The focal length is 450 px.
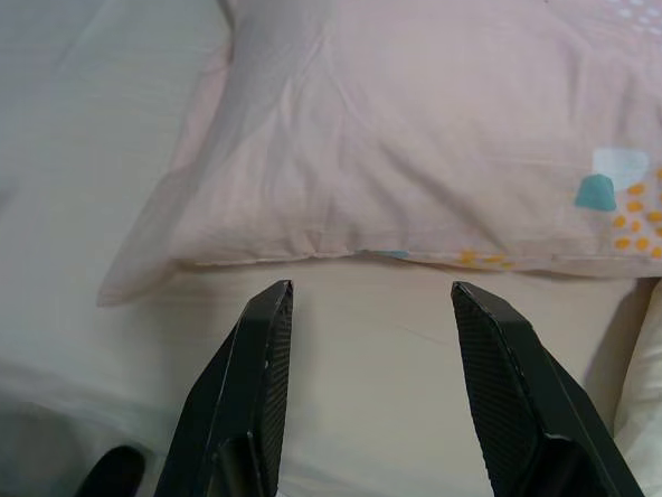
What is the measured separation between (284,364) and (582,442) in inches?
2.24

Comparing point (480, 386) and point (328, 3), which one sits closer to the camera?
point (480, 386)

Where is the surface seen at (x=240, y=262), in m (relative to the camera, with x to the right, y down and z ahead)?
(-0.053, 0.008, 0.272)

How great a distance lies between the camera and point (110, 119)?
0.397 m

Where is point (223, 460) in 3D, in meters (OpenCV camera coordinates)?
(-0.016, 0.031, 0.067)

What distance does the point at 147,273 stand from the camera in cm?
28.1

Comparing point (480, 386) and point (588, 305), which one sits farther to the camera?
point (588, 305)

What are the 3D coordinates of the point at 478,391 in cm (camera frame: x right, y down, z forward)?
(3.1, 3.0, 9.5)

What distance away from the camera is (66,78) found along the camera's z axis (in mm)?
422

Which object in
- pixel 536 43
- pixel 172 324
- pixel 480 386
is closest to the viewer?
pixel 480 386

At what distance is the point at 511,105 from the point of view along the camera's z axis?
23.8cm

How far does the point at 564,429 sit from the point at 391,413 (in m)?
0.240

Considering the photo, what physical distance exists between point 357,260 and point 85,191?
0.224 meters

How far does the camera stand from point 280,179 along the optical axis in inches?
9.32

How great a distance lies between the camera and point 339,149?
236mm

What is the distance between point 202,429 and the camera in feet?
0.229

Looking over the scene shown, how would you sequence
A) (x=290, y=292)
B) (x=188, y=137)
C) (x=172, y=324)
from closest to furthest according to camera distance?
(x=290, y=292) → (x=172, y=324) → (x=188, y=137)

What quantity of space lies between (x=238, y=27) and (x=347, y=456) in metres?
0.285

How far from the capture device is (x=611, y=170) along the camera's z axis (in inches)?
9.65

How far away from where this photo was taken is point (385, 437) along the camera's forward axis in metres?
0.290

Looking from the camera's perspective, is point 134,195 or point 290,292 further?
point 134,195

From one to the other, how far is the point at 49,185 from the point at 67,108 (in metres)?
0.083

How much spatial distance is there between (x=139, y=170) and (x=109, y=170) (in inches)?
1.00
